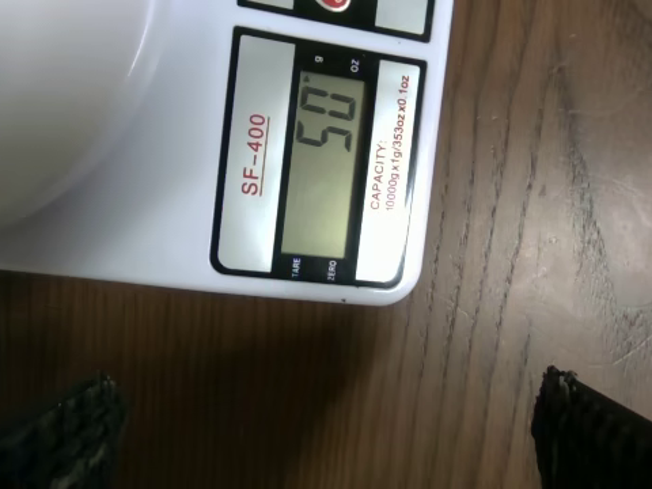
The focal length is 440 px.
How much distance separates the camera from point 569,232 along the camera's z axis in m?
0.151

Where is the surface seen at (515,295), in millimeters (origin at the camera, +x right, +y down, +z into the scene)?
(66, 18, 151)

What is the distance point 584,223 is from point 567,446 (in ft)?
0.296

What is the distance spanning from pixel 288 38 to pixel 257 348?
9.7 centimetres

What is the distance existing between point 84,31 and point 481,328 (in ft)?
0.473

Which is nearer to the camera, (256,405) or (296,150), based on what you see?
(296,150)

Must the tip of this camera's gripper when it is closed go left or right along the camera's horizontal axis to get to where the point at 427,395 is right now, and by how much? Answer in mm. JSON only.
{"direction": "right", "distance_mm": 34}

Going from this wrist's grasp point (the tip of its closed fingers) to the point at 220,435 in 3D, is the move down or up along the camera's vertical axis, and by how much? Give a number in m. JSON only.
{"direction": "down", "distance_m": 0.031}

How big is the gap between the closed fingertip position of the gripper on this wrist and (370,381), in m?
0.059

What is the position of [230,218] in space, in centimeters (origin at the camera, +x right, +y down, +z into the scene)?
(-2.7, -0.7, 12.4)

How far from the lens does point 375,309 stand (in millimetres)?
149

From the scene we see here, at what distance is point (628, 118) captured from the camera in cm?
14.9

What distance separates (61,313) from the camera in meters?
0.146

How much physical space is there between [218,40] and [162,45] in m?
0.015

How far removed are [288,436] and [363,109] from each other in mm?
110

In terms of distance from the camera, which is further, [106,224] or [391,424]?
[391,424]

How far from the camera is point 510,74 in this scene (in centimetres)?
14.7

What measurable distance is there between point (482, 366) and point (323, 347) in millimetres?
56

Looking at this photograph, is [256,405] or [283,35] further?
[256,405]

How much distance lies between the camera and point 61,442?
0.079 meters

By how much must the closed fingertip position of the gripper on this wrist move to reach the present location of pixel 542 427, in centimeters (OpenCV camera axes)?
(4.7, 0.6, 0.1)

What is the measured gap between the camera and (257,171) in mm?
125

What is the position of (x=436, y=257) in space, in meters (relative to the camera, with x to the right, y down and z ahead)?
(0.038, 0.004, 0.149)

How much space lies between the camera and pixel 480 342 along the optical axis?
5.96 inches

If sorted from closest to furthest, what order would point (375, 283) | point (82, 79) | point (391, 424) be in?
point (82, 79) → point (375, 283) → point (391, 424)

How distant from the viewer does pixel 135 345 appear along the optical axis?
147mm

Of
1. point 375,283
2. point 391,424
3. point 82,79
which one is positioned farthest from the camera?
point 391,424
